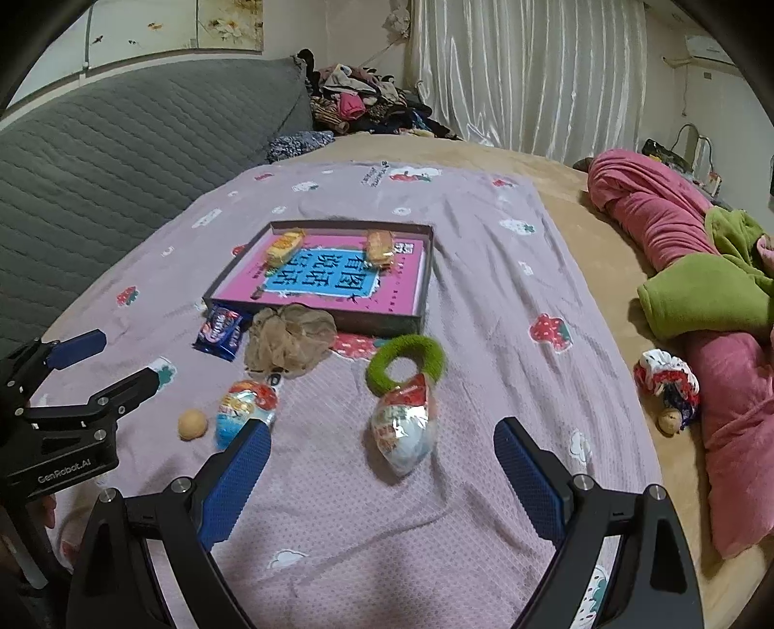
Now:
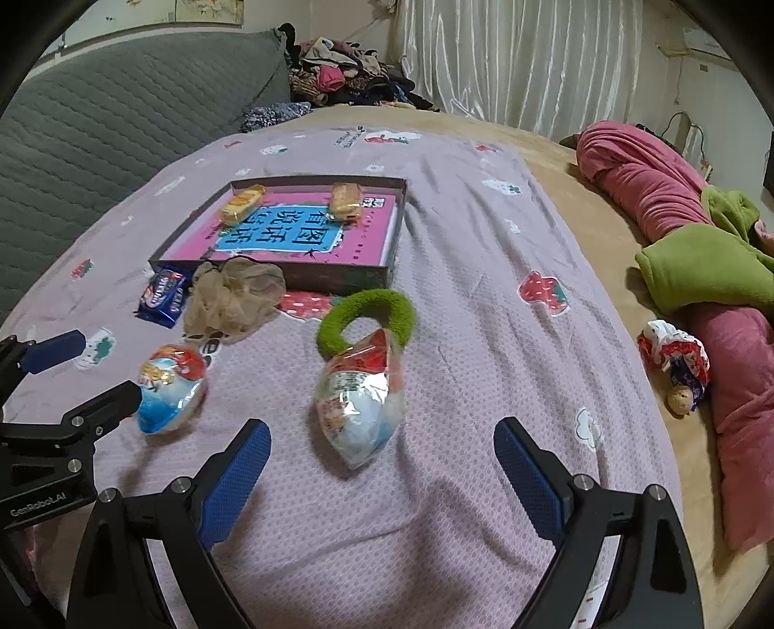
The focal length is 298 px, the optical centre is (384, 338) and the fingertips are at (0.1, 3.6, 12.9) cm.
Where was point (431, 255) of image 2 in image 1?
[456, 300]
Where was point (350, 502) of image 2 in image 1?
[396, 501]
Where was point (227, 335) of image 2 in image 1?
[287, 371]
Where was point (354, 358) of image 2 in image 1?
[402, 396]
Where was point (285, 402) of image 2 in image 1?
[344, 427]
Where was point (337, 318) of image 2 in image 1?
[382, 359]
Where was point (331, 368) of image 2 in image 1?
[385, 402]
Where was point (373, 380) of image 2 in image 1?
[416, 411]
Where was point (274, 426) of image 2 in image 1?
[335, 445]
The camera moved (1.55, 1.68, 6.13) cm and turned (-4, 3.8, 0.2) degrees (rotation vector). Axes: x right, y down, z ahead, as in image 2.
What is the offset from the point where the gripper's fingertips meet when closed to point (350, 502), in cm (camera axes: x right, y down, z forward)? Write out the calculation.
Match in image 1: (396, 501)
Lens distortion: too large to triangulate
Depth ≈ 15.4 cm
Right of the camera ≈ -2.0 cm
Down from the camera ≈ 9.6 cm
From the fingertips = (right, down, depth) - fingertips = (-2.0, 9.6, 15.4) - (0.1, 3.6, 12.9) = (-2.1, 6.0, 2.5) cm
Between the fingers? no
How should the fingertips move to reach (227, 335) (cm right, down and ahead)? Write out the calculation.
Match in image 1: (287, 371)
Lens distortion: too large to triangulate
Depth ≈ 23.8 cm
Right of the camera ≈ -13.9 cm
Down from the camera ≈ -0.3 cm
From the fingertips = (right, down, depth) - fingertips = (-13.9, -0.3, 23.8) - (0.1, 3.6, 12.9) = (-14.0, -3.9, 10.9) cm
Between the fingers? no
